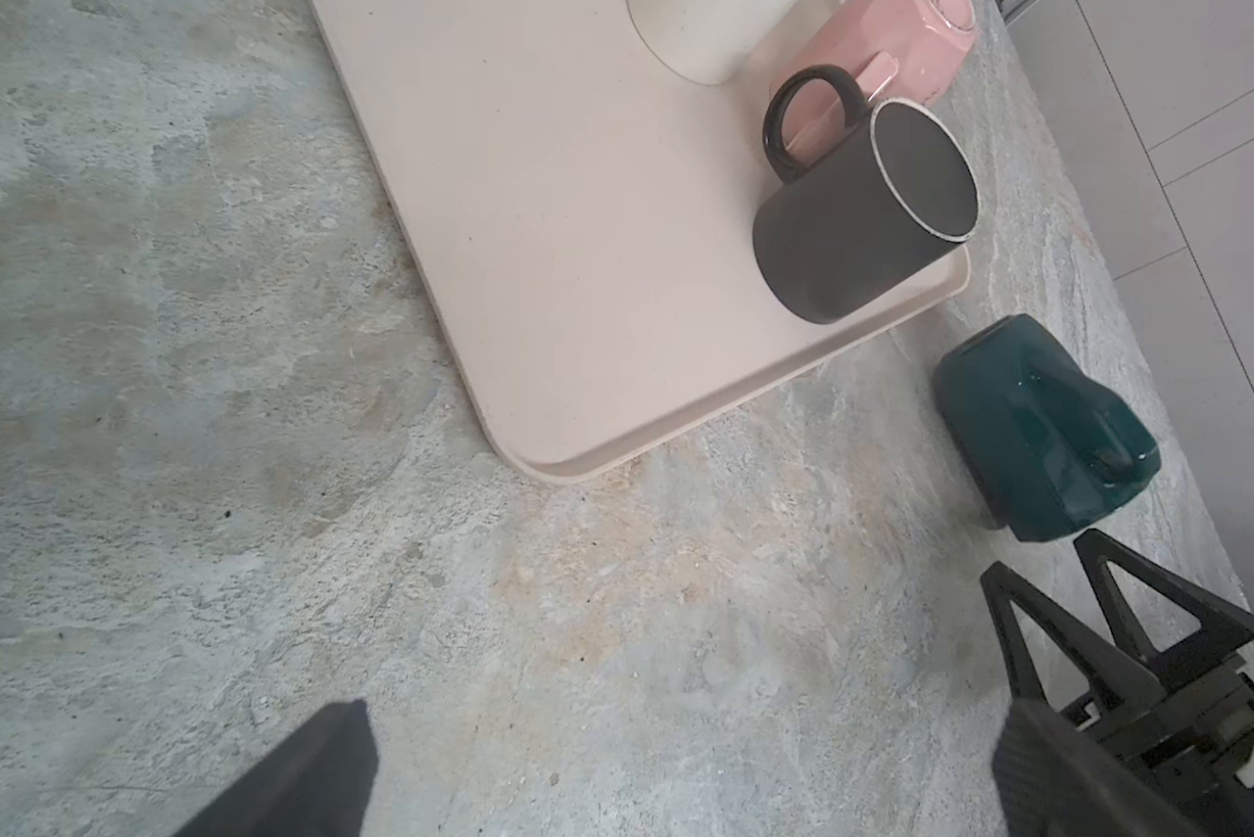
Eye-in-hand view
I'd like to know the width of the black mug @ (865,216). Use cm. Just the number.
11.3
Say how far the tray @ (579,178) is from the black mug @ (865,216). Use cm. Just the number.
14.5
